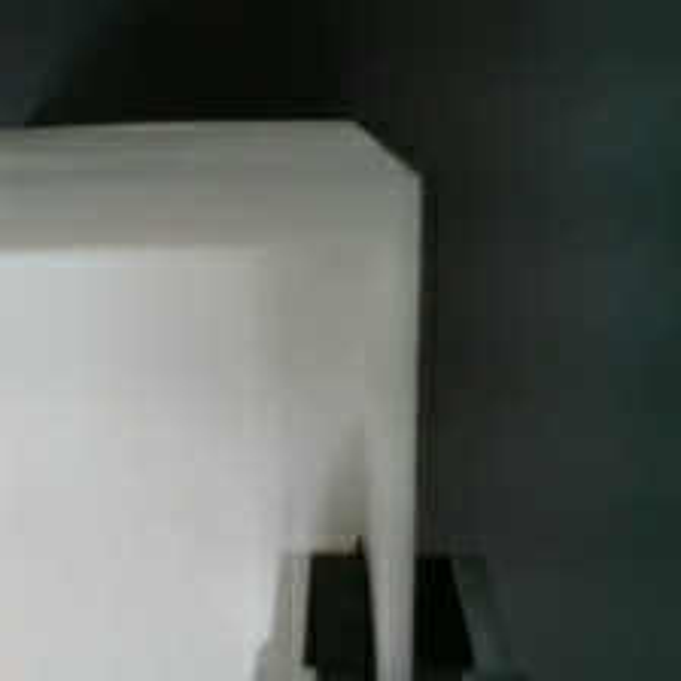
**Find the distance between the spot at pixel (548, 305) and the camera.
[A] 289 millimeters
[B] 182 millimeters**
B

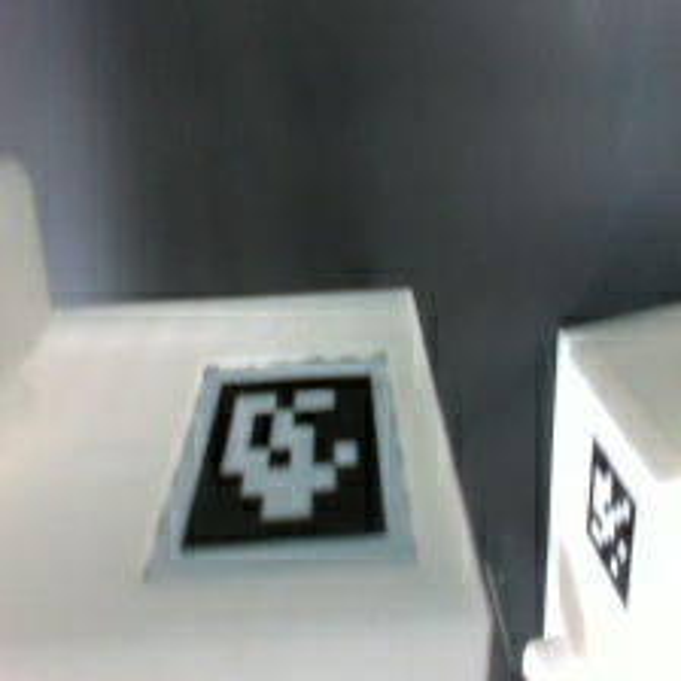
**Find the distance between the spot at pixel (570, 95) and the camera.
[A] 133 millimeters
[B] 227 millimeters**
A

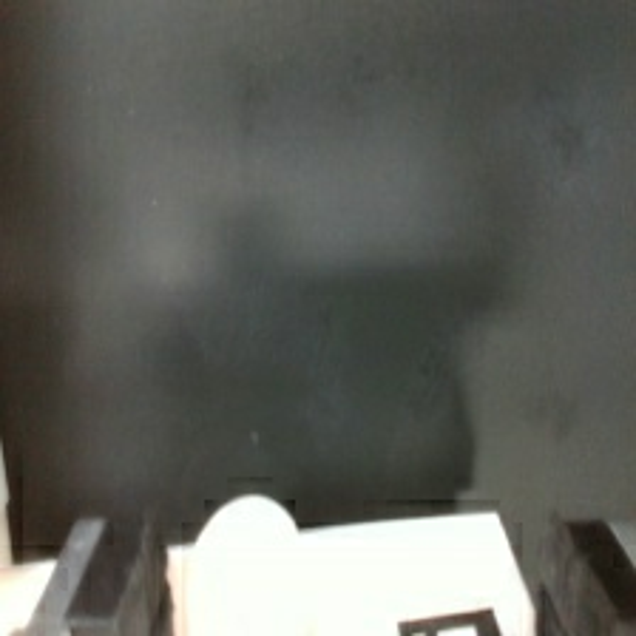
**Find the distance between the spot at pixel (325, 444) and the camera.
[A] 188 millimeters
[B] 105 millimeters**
B

